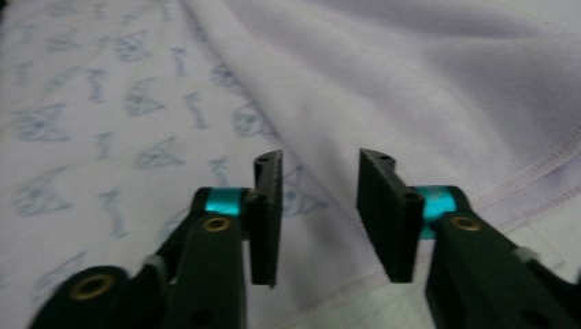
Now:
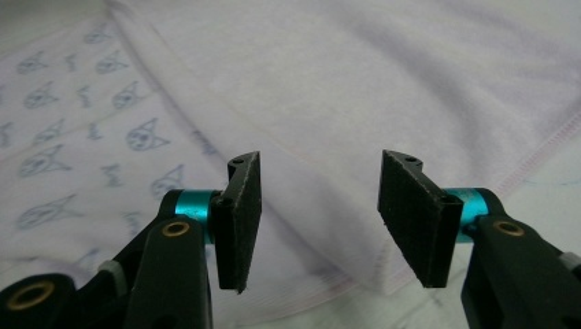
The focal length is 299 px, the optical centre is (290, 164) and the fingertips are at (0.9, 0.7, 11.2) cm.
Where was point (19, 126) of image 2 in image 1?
[38, 68]
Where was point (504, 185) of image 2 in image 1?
out of view
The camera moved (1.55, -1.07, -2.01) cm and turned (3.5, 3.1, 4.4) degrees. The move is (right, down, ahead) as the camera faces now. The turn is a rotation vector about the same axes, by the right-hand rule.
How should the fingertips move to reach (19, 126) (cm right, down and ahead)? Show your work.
Same point in image 1: (38, 68)
Lens distortion: small, but the parallax is too slight for a reliable depth
Depth ≈ 23.2 cm
Right of the camera ≈ -21.2 cm
Down from the camera ≈ -2.9 cm
From the fingertips = (right, down, depth) - fingertips = (-21.2, -2.9, 23.2) - (0.9, 0.7, 11.2) = (-22.1, -3.6, 12.0) cm
Would the fingertips close on that exact spot? no
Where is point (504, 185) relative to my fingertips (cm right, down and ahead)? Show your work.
Same point in image 1: out of view, so can't triangulate
Depth ≈ 17.1 cm
Right of the camera ≈ 12.4 cm
Down from the camera ≈ 1.3 cm
From the fingertips = (right, down, depth) - fingertips = (12.4, 1.3, 17.1) - (0.9, 0.7, 11.2) = (11.5, 0.6, 5.9) cm
Would the fingertips close on that exact spot? no
